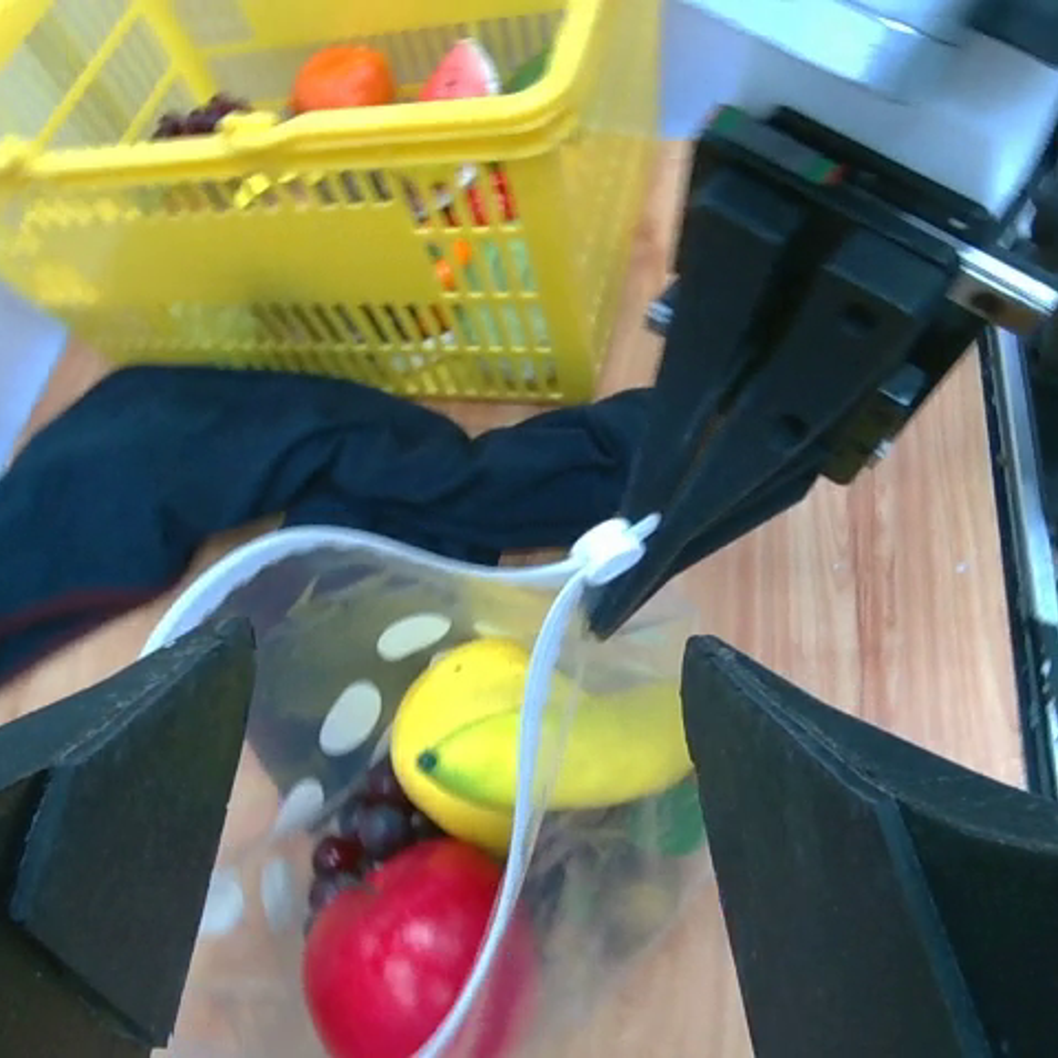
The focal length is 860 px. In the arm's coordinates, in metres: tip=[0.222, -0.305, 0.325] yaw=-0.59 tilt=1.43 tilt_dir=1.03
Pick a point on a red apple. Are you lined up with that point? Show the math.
Red apple: at (400, 970)
Where the gripper would land if lowered straight down: (650, 869)
Gap right in the image ≈ -0.070 m
Gap up in the image ≈ -0.039 m
Image right, in the arm's axes = (cos(yaw), sin(yaw)) = (cos(-0.59), sin(-0.59)) = (0.831, -0.556)
Image up, in the arm's axes = (-sin(yaw), cos(yaw)) = (0.556, 0.831)
Move = gap right × image right + gap up × image up = -0.070 × (0.831, -0.556) + (-0.039) × (0.556, 0.831) = (-0.080, 0.007) m
New position = tip + move = (0.222, -0.305) + (-0.080, 0.007) = (0.142, -0.298) m
Length of the move = √((-0.080)² + 0.007²) = 0.080 m
Lined up (within 0.02 m)? 0.080 ≥ 0.02, so no
